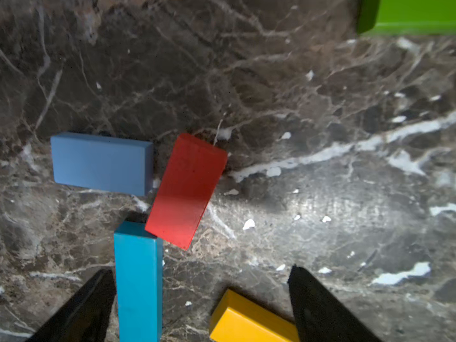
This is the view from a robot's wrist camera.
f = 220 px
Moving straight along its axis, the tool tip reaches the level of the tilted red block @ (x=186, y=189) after 0.04 metres.
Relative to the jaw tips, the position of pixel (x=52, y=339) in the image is lower.
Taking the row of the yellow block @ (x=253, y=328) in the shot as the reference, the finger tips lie above it.
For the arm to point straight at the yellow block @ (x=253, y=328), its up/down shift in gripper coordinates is 0.07 metres down.
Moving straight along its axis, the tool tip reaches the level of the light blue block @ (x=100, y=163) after 0.05 metres.
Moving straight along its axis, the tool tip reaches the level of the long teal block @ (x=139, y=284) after 0.03 metres.
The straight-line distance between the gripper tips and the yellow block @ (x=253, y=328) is 0.08 metres.
